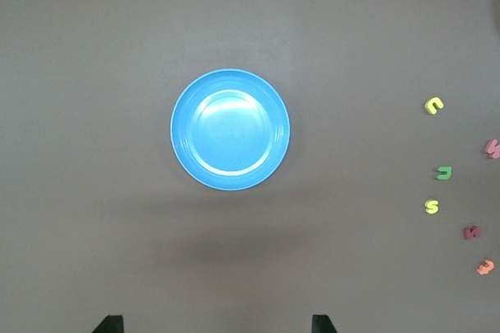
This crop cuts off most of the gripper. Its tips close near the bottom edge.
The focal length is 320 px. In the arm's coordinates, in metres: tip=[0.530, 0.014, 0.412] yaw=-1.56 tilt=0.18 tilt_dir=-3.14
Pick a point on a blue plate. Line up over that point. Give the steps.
Blue plate: pixel (230, 121)
Going straight down, the gripper lands at: (232, 176)
Gap right in the image: about -0.002 m
Gap up in the image: about 0.092 m
Image right, in the arm's axes = (cos(yaw), sin(yaw)) = (cos(-1.56), sin(-1.56)) = (0.011, -1.000)
Image up, in the arm's axes = (-sin(yaw), cos(yaw)) = (1.000, 0.011)
Move = gap right * image right + gap up * image up = -0.002 * (0.011, -1.000) + 0.092 * (1.000, 0.011) = (0.092, 0.003) m
New position = tip + move = (0.530, 0.014) + (0.092, 0.003) = (0.622, 0.017) m
Length of the move = sqrt(0.092^2 + 0.003^2) = 0.092 m
Lined up before the move (within 0.02 m)? 0.092 >= 0.02, so no
